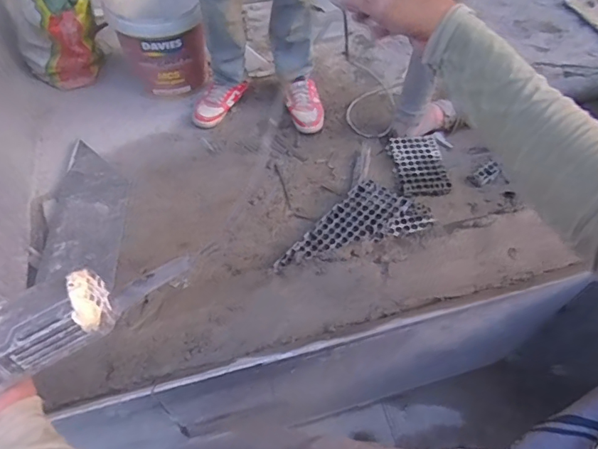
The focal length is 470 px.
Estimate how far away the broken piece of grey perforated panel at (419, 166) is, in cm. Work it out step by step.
Opposite edges: (410, 137), (428, 196)
Real span ≈ 18.5 cm
Span in pixels = √((428 - 410)² + (196 - 137)²) = 62 px
Distance = focal length · real span / span in pixels = 470 · 18.5 / 62 = 140.2 cm
